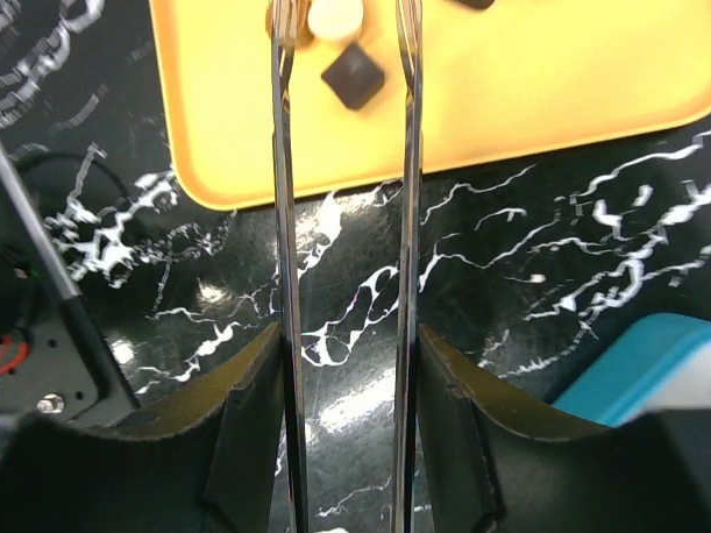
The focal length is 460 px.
### what is distance between the surface at (77, 52) and the surface at (183, 170)
[A] 5 inches [B] 3 inches
A

### what is distance between the surface at (498, 164) and the surface at (336, 123)
[A] 4 inches [B] 2 inches [C] 8 inches
A

### what is distance between the surface at (360, 367) and the surface at (57, 413)
[A] 8 inches [B] 6 inches
A

### From the camera's point of view, is the surface at (57, 413) more than 9.1 inches away?
[A] No [B] Yes
B

### Give me the range from the camera to the surface at (77, 52).
[A] 19 inches [B] 12 inches [C] 30 inches [D] 47 inches
B

### Please tell me the depth of the surface at (498, 164) as seen from the camera.
[A] 10 inches [B] 7 inches [C] 14 inches
A

### does the camera sit more than 8 inches from the surface at (360, 367)
[A] No [B] Yes
B

### distance from camera to the surface at (183, 170)?
[A] 19 inches [B] 32 inches [C] 11 inches [D] 54 inches
C

